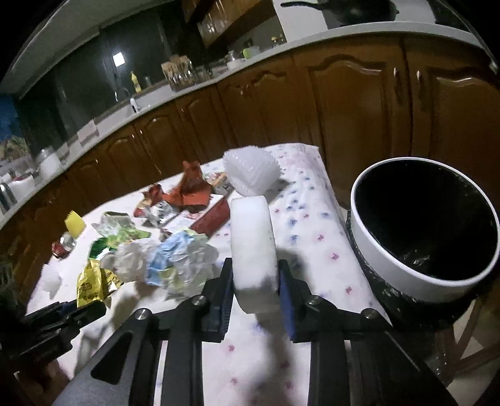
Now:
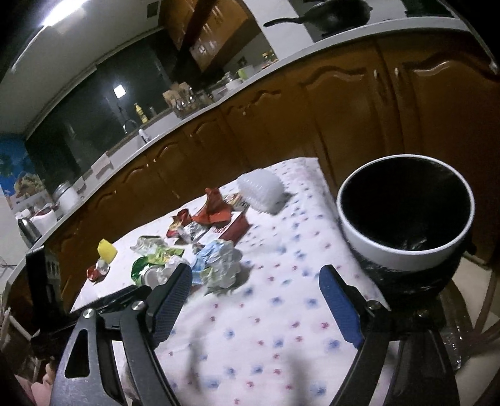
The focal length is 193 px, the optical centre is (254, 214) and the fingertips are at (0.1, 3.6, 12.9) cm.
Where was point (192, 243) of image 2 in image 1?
[159, 227]
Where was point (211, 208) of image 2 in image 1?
[186, 186]
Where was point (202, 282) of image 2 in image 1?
[161, 284]
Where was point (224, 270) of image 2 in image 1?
[191, 274]
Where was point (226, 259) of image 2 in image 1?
[195, 259]
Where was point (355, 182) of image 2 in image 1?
[370, 179]
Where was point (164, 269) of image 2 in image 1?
[124, 256]
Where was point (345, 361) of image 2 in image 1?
out of view
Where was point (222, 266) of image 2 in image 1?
[189, 268]
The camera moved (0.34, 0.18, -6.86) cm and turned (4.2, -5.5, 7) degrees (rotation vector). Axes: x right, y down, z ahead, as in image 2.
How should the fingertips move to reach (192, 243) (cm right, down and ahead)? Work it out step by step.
Same point in image 1: (159, 227)
Lens distortion: too large to triangulate
Depth by eye ≈ 32.3 cm
Right of the camera ≈ -10.8 cm
Down from the camera ≈ 5.1 cm
From the fingertips = (right, down, depth) - fingertips = (-10.8, 5.1, 32.3) - (0.1, 3.6, 12.9) = (-10.9, 1.5, 19.4) cm
Between the fingers? no
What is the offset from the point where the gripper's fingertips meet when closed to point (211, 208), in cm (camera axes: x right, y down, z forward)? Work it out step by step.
Same point in image 1: (186, 186)
Lens distortion: small
Corrected for the turn = (186, 186) rotated by (-4.2, 5.5, -7) degrees = (205, 208)
Parallax in x = 205 - 211 = -6 px, too small to triangulate
Depth by eye ≈ 33.3 cm
Right of the camera = (x - centre x) * depth / focal length = (211 - 254) * 33.3 / 193 = -7.4 cm
Down from the camera = (y - centre y) * depth / focal length = (208 - 214) * 33.3 / 193 = -1.0 cm
From the fingertips = (right, down, depth) - fingertips = (-7.4, -1.0, 33.3) - (0.1, 3.6, 12.9) = (-7.5, -4.6, 20.4) cm
Between the fingers? no
